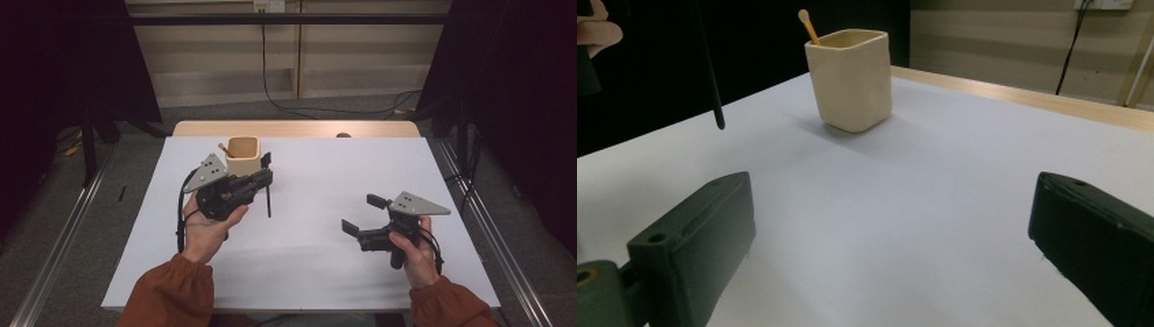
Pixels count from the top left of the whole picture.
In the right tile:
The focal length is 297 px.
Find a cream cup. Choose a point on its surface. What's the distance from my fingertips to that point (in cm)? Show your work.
Where the fingertips would meet: at (887, 180), depth ≈ 11.2 cm
Cream cup: at (853, 77), depth ≈ 33.7 cm
Forward = object depth − fingertip depth = 33.7 − 11.2 = 22.5 cm
Right of the fingertips ≈ -2.1 cm
Down from the fingertips ≈ -10.4 cm
Straight-line distance = √(forward² + right² + down²) = √(22.5² + (-2.1)² + (-10.4)²) = 24.9 cm
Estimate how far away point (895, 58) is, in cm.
132.3
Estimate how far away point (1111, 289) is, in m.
0.067
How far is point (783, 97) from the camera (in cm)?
52.9
